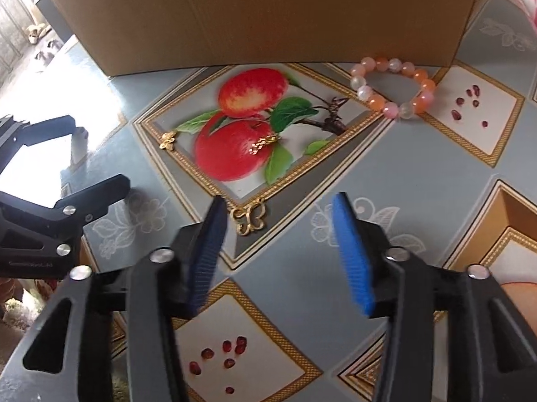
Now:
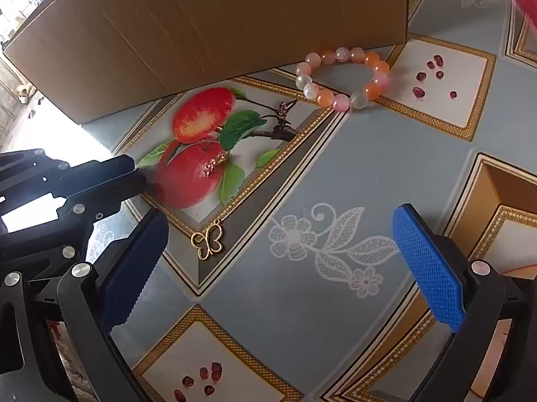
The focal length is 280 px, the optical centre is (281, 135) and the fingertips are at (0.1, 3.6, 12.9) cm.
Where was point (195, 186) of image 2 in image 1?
[240, 161]
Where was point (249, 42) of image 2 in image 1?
[316, 32]
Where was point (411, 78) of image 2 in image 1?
[451, 101]
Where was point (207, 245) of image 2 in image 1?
[248, 221]
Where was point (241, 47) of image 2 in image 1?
[306, 36]
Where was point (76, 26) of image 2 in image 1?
out of view
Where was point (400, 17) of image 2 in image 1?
[453, 44]
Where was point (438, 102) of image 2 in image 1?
[471, 127]
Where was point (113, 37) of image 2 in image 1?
out of view
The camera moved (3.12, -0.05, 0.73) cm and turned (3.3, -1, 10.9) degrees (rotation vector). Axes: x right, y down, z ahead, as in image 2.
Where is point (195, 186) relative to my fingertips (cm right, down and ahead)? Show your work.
Same point in image 1: (240, 161)
Lens distortion: small
With the camera's turn undone = (240, 161) rotated by (-3.3, 1, -10.9) degrees = (252, 184)
Disparity in x = 252 − 195 = 57 px
Pixels from centre = 252 − 281 = -29 px
Depth = (focal length × move right − pixels from centre × move ahead) / disparity = (280 × 3.12 − (-29) × 0.73) / 57 = (873.6 − (-21.17)) / 57 = 894.77 / 57 = 15.7 cm
Right of the camera ≈ -5.1 cm
Down from the camera ≈ 3.0 cm
From the fingertips = (right, down, depth) − fingertips = (-5.1, 3.0, 15.7) − (0.1, 3.6, 12.9) = (-5.2, -0.6, 2.8) cm
Would the fingertips close on that exact spot? no
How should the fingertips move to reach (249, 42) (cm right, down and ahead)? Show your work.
Same point in image 1: (316, 32)
Lens distortion: small
With the camera's turn undone = (316, 32) rotated by (-3.3, 1, -10.9) degrees = (302, 45)
Disparity in x = 302 − 249 = 53 px
Pixels from centre = 302 − 281 = 21 px
Depth = (focal length × move right − pixels from centre × move ahead) / disparity = (280 × 3.12 − 21 × 0.73) / 53 = (873.6 − 15.33) / 53 = 858.27 / 53 = 16.2 cm
Right of the camera ≈ -1.9 cm
Down from the camera ≈ -5.6 cm
From the fingertips = (right, down, depth) − fingertips = (-1.9, -5.6, 16.2) − (0.1, 3.6, 12.9) = (-2.0, -9.2, 3.3) cm
Would the fingertips close on that exact spot? no
